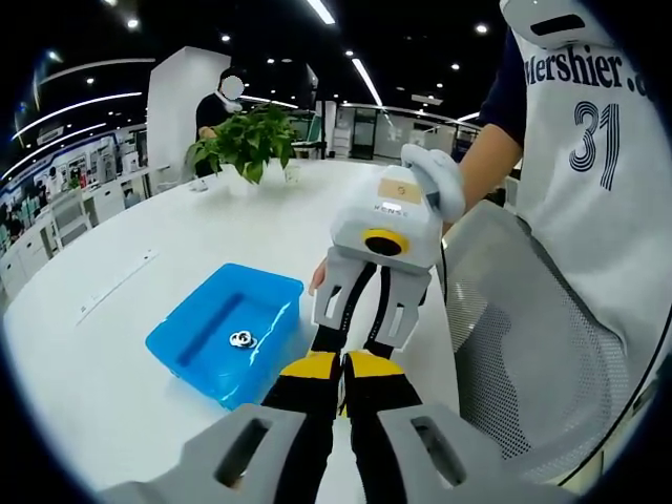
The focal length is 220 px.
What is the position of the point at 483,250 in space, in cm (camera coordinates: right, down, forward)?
(25.2, -0.7, 33.3)

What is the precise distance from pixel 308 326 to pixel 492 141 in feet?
1.156

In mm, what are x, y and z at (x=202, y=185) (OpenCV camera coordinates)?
(-616, -308, 819)

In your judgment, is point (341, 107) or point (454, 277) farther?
point (341, 107)

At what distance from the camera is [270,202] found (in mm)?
691

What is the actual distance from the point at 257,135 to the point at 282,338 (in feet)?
1.911

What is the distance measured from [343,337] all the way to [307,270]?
0.222 meters

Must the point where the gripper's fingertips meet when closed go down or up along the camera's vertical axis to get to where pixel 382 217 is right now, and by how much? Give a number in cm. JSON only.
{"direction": "up", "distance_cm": 7.8}

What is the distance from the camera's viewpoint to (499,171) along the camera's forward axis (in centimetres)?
22.5

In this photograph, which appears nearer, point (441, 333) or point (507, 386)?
point (507, 386)

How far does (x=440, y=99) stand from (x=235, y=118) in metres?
5.718

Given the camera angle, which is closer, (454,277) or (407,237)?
(407,237)

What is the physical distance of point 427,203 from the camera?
122mm

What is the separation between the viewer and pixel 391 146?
17.746ft

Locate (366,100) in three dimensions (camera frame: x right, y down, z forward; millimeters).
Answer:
(724, -4169, 4937)

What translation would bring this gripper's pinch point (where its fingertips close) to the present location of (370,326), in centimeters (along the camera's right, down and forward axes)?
(3.5, 3.4, 16.0)

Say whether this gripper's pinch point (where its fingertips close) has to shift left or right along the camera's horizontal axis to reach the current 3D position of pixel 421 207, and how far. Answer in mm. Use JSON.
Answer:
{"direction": "right", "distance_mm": 42}

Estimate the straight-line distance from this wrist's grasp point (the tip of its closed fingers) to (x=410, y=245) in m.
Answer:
0.074

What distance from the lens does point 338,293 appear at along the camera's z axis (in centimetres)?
17.8

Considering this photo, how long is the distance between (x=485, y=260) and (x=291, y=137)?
677 millimetres

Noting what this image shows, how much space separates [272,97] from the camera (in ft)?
14.204

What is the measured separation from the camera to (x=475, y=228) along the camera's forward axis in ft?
1.198

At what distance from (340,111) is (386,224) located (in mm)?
6424

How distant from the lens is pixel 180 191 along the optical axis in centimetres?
82.3

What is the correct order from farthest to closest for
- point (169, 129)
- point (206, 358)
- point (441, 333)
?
point (169, 129)
point (441, 333)
point (206, 358)

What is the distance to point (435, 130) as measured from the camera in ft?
16.415

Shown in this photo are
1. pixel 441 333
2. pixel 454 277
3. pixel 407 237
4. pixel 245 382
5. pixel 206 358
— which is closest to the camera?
pixel 407 237
